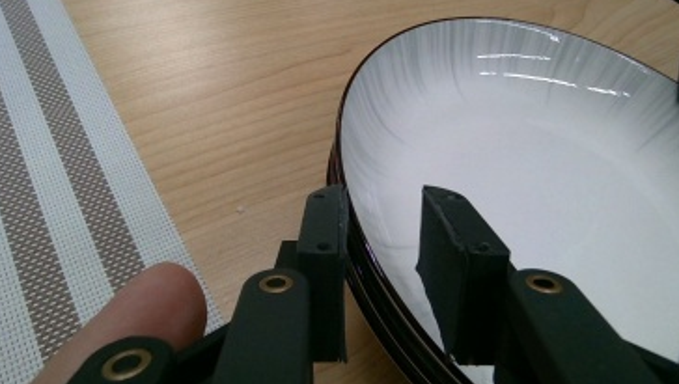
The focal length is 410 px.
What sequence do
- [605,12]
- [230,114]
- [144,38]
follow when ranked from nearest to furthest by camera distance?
1. [230,114]
2. [144,38]
3. [605,12]

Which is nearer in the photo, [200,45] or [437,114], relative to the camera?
[437,114]

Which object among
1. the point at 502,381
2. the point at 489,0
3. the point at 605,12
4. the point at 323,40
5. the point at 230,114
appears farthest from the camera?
the point at 605,12

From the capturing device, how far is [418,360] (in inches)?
3.27

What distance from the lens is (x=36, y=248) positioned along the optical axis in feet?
0.451

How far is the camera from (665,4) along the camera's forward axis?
0.354m

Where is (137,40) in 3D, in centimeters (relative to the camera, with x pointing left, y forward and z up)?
(10.2, 20.8, 7.7)

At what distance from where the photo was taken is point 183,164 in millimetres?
168

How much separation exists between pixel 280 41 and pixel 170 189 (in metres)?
0.111

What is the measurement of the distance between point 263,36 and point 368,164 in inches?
4.78

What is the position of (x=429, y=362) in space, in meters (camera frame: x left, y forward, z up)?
(-0.018, 0.080, -0.034)

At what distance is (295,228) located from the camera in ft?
0.523

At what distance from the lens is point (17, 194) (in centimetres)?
14.8

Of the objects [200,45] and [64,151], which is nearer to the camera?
[64,151]

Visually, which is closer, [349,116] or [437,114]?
[349,116]

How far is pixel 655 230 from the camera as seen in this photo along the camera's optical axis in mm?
181

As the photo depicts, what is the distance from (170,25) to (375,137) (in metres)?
0.140

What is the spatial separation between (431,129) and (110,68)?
152 millimetres

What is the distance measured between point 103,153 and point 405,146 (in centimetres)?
12.2

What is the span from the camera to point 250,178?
0.170m

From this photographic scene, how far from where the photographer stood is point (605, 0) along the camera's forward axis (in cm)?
33.7

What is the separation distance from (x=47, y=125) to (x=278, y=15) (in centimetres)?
13.5

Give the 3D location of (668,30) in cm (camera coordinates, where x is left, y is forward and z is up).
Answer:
(-27.0, 32.5, 13.3)
